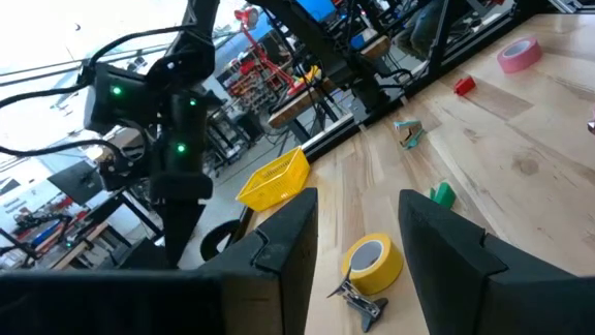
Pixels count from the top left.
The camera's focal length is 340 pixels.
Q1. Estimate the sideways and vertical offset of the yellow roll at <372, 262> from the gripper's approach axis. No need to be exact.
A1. 3 cm right, 17 cm down.

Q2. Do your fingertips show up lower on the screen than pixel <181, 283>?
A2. No.

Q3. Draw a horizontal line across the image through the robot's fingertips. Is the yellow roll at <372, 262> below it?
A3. Yes.

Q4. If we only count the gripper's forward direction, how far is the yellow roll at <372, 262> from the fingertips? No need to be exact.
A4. 19 cm.

